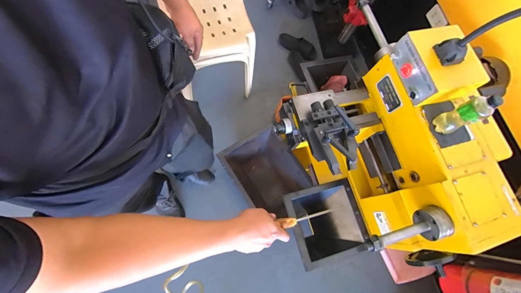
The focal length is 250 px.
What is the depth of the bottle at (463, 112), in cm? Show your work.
Edge pixels: (434, 130), (501, 97)
Physical span ~ 19.6 cm
Span in the image = sqrt((501 - 434)**2 + (130 - 97)**2) = 75 px
Distance from the camera = focal length * physical span / span in the image = 250 * 19.6 / 75 = 65.3 cm
